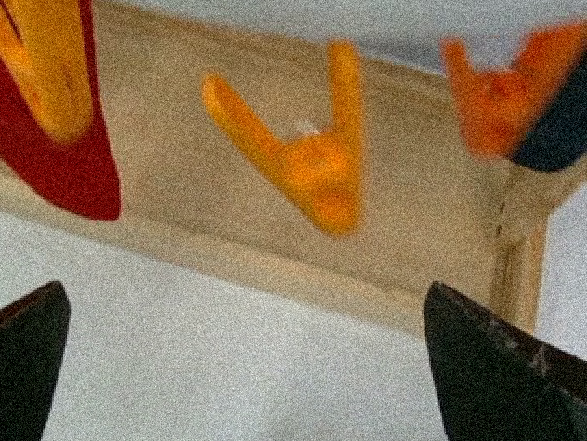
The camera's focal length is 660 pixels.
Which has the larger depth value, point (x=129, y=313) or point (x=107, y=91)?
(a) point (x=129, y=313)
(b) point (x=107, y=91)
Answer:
b
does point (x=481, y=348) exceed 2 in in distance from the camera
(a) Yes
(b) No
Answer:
a
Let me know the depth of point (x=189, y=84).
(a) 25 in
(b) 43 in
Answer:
a
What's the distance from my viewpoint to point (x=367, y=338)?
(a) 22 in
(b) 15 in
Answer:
a
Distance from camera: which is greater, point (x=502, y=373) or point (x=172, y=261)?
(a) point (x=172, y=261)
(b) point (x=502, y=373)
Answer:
a
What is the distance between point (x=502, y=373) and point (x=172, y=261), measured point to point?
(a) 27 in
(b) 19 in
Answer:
b
